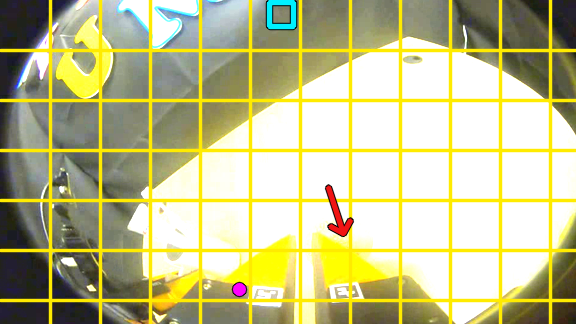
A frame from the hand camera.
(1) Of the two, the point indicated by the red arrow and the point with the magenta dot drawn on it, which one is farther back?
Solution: point indicated by the red arrow
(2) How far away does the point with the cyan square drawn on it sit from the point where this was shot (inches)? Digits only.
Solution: 15.6
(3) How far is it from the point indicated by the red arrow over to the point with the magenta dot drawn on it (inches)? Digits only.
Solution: 7.7
